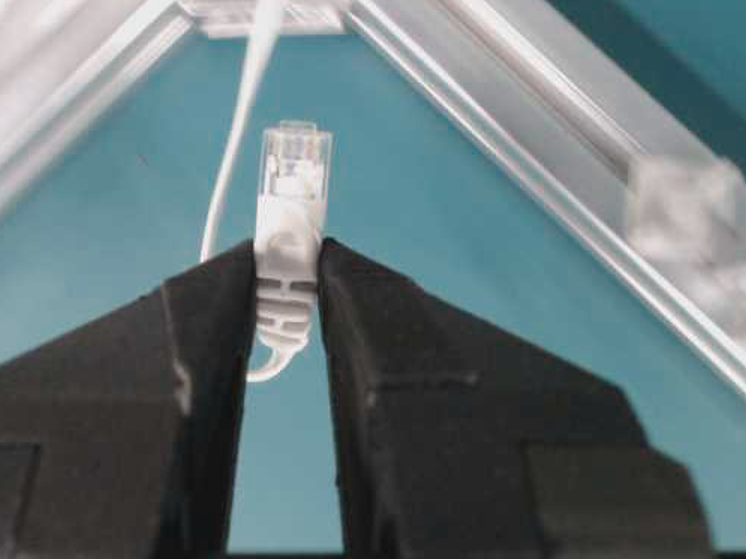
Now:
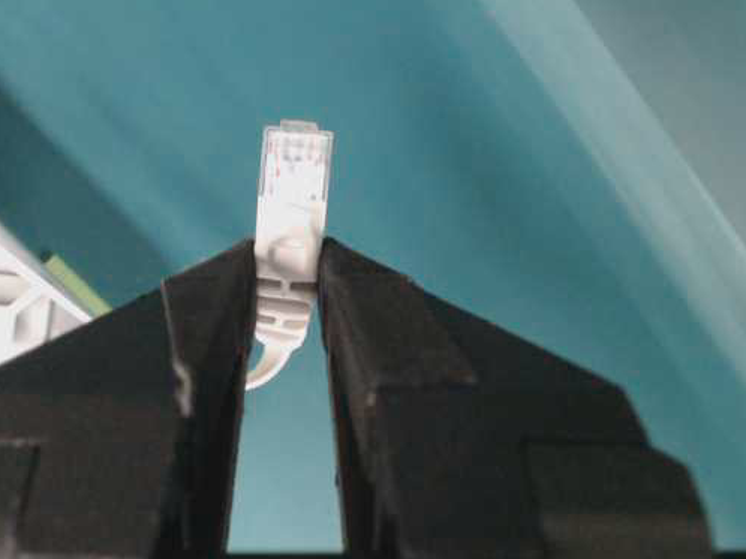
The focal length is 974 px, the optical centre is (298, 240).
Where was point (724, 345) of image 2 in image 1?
out of view
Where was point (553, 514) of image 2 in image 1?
on the gripper
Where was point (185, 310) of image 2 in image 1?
on the gripper
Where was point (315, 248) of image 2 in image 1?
moved
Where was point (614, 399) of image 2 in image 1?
on the gripper
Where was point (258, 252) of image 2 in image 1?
moved
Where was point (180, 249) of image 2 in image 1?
out of view
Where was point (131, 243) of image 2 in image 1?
out of view
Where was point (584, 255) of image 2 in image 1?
out of view
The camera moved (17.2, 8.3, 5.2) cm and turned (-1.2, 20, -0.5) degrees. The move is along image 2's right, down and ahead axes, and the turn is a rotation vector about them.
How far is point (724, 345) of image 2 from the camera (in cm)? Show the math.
In image 1: out of view, so can't triangulate
Depth ≈ 27.1 cm
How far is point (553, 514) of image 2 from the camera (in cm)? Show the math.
In image 1: it moves with the camera, so can't triangulate
Depth ≈ 7.2 cm
